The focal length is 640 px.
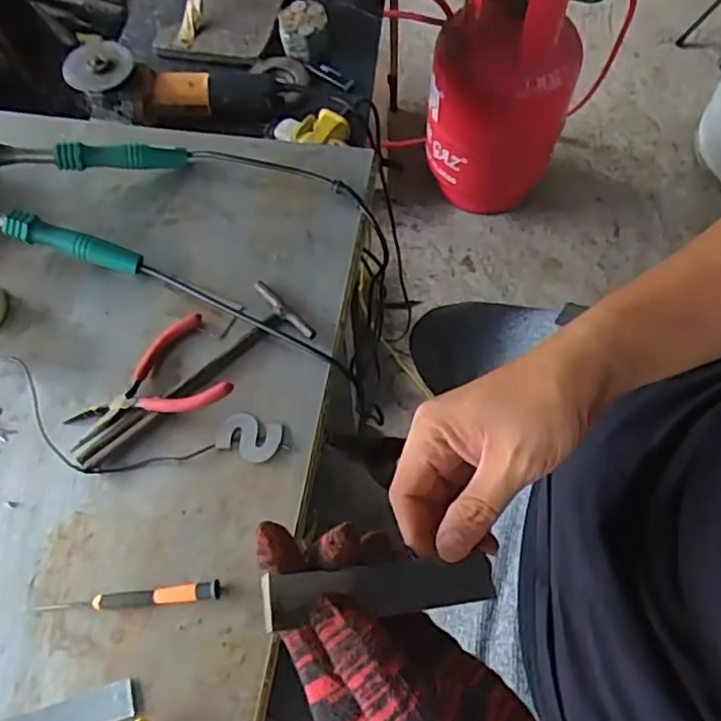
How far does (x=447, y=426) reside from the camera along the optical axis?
0.342 meters

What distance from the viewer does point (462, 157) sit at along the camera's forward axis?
4.501ft

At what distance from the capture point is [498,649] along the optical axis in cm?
45.1

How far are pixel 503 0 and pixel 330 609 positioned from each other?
1262 millimetres

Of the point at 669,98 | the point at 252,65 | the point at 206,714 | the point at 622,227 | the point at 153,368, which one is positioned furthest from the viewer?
the point at 669,98

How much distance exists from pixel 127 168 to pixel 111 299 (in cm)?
14.2

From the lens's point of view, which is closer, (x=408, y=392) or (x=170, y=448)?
(x=170, y=448)

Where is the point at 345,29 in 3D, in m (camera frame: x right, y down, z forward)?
(-0.024, -0.538, 1.045)

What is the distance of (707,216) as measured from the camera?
1.557m

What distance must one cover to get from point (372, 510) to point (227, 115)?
2.563 feet

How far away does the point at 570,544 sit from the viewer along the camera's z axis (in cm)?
43.9

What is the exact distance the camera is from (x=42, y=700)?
471 mm

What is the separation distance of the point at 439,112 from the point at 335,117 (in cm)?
54.6

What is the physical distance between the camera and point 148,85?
0.880 meters

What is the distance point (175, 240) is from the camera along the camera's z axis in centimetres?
63.9

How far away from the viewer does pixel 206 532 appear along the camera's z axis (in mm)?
517

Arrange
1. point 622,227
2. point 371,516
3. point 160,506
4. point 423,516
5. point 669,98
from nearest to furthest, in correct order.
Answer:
1. point 423,516
2. point 160,506
3. point 371,516
4. point 622,227
5. point 669,98

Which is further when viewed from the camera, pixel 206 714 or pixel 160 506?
pixel 160 506

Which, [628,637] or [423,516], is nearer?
[423,516]

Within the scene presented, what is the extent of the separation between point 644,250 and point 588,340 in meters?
1.348

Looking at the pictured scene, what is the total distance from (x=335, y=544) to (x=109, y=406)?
1.064 feet

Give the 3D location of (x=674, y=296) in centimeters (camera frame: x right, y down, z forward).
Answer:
(17.1, -3.5, 35.0)

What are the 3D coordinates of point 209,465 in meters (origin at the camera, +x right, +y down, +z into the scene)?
(-0.127, 0.088, 0.539)
